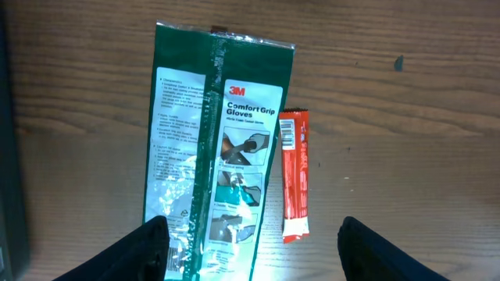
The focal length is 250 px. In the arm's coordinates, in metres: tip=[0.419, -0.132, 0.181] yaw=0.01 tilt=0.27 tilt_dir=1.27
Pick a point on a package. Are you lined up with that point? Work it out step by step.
Package: pixel (211, 148)
Where the gripper would land: (236, 140)
Error right in the picture ~ -0.027 m
Error up in the picture ~ -0.010 m
Picture right, in the arm's axes = (cos(yaw), sin(yaw)) = (cos(0.01), sin(0.01)) = (1.000, 0.010)
Picture up, in the arm's axes = (-sin(yaw), cos(yaw)) = (-0.010, 1.000)
Move = error right * picture right + error up * picture up = -0.027 * (1.000, 0.010) + (-0.010) * (-0.010, 1.000) = (-0.027, -0.010) m
Goal = tip + move = (0.419, -0.132) + (-0.027, -0.010) = (0.392, -0.142) m
Distance to move = sqrt((-0.027)**2 + (-0.010)**2) = 0.029 m
Lined up (within 0.02 m)? 0.029 >= 0.02, so no
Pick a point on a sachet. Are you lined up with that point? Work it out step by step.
Sachet: pixel (294, 172)
Where the gripper would land: (236, 140)
Error right in the picture ~ 0.065 m
Error up in the picture ~ -0.039 m
Picture right, in the arm's axes = (cos(yaw), sin(yaw)) = (cos(0.01), sin(0.01)) = (1.000, 0.010)
Picture up, in the arm's axes = (-sin(yaw), cos(yaw)) = (-0.010, 1.000)
Move = error right * picture right + error up * picture up = 0.065 * (1.000, 0.010) + (-0.039) * (-0.010, 1.000) = (0.065, -0.038) m
Goal = tip + move = (0.419, -0.132) + (0.065, -0.038) = (0.484, -0.170) m
Distance to move = sqrt(0.065**2 + (-0.038)**2) = 0.075 m
Lined up (within 0.02 m)? 0.075 >= 0.02, so no
